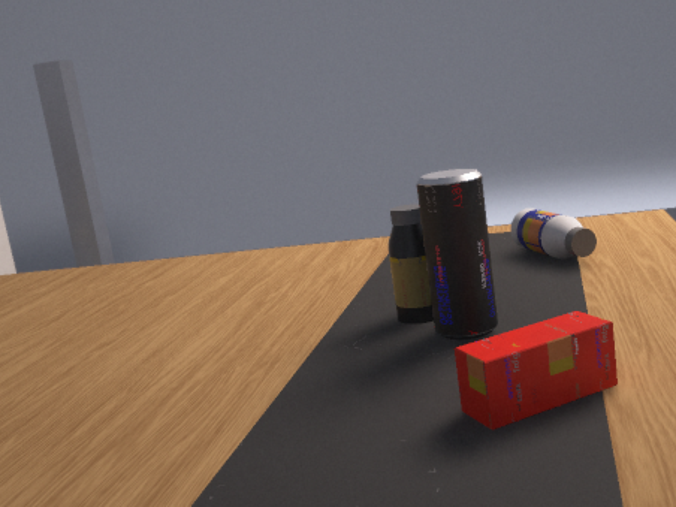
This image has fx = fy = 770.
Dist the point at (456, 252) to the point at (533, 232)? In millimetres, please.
~262 mm
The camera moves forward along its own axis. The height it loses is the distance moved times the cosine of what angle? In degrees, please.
~78°
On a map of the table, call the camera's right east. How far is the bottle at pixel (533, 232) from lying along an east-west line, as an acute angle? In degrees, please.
~74°
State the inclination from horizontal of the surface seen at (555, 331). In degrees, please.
~1°
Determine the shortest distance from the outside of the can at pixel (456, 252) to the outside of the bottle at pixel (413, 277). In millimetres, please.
~18 mm
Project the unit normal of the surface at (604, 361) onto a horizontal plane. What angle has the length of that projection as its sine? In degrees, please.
~90°
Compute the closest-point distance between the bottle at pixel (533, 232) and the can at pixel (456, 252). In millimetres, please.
~173 mm
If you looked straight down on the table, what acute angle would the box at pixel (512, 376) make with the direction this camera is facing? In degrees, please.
~69°
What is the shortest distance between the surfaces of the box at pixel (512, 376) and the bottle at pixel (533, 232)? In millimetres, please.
~275 mm
